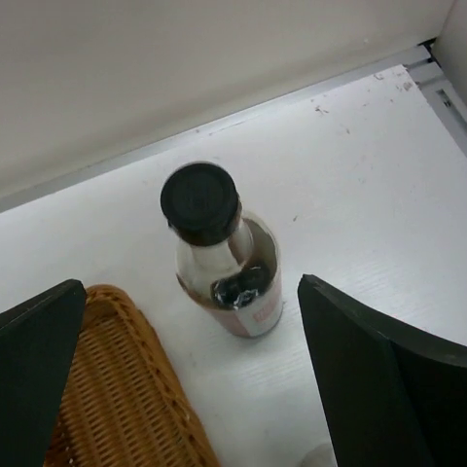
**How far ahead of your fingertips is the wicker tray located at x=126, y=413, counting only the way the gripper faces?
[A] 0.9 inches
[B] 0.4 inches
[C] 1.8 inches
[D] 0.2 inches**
[A]

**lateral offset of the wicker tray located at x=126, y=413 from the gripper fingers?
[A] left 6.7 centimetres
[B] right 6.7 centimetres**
[A]

